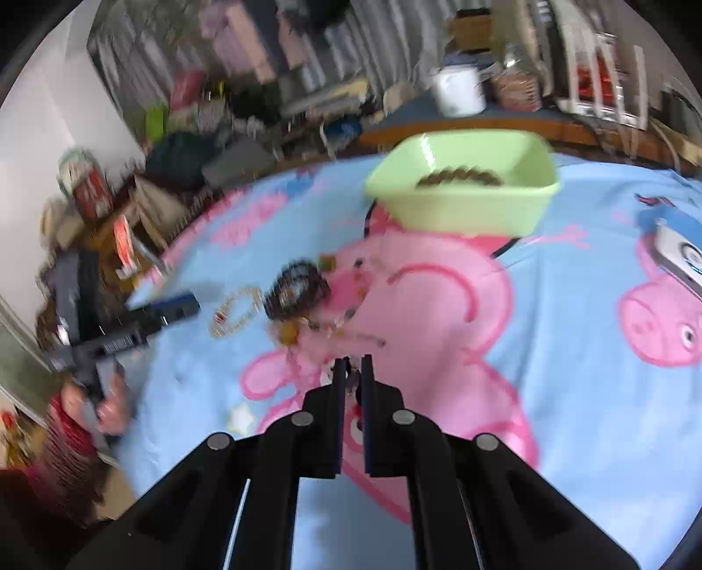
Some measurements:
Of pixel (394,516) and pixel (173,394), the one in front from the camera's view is pixel (394,516).
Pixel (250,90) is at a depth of 162 centimeters.
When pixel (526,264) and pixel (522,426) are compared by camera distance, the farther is pixel (526,264).
